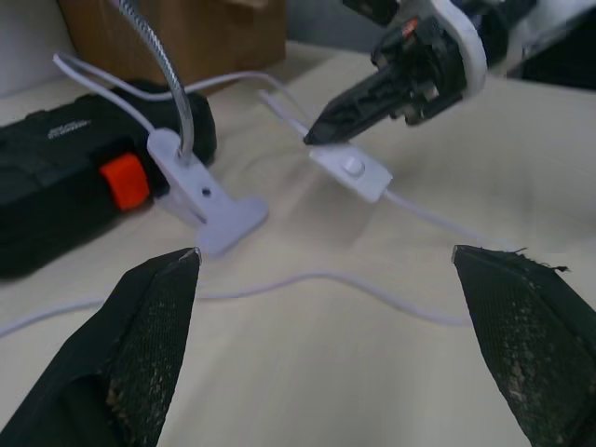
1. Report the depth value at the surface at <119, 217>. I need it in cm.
Estimated at 31.8 cm.
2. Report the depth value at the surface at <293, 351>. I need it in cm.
Estimated at 22.4 cm.
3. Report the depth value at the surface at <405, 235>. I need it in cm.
Estimated at 29.7 cm.
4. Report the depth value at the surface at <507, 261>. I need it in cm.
Estimated at 8.1 cm.
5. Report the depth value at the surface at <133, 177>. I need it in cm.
Estimated at 29.6 cm.
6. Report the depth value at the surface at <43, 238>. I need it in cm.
Estimated at 26.5 cm.
